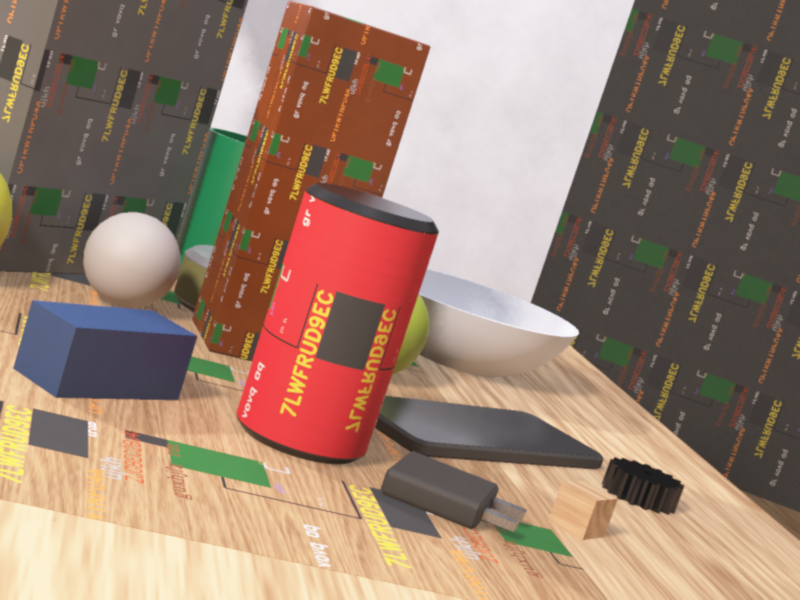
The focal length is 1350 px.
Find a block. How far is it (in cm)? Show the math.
Position in the image: (103, 352)
Opposite edges: (19, 346), (189, 361)
Apparent size = √((189 − 19)² + (361 − 346)²) = 171 px
True size ≈ 8.0 cm
Distance = focal length × true size ÷ apparent size = 1350 × 8.0 ÷ 171 = 63.2 cm
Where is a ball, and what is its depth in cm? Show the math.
Position in the image: (132, 260)
Opposite edges: (84, 260), (180, 260)
Apparent size = 180 − 84 = 96 px
True size ≈ 5.5 cm
Distance = focal length × true size ÷ apparent size = 1350 × 5.5 ÷ 96 = 77.3 cm
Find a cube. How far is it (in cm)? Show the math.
Position in the image: (583, 510)
Opposite edges: (556, 500), (609, 520)
Apparent size = √((609 − 556)² + (520 − 500)²) = 57 px
True size ≈ 2.8 cm
Distance = focal length × true size ÷ apparent size = 1350 × 2.8 ÷ 57 = 66.3 cm
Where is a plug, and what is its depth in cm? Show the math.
Position in the image: (448, 492)
Opposite edges: (389, 469), (517, 520)
Apparent size = √((517 − 389)² + (520 − 469)²) = 138 px
True size ≈ 6.3 cm
Distance = focal length × true size ÷ apparent size = 1350 × 6.3 ÷ 138 = 61.6 cm
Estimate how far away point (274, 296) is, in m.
0.637
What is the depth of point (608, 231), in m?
3.849
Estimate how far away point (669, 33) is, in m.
3.761
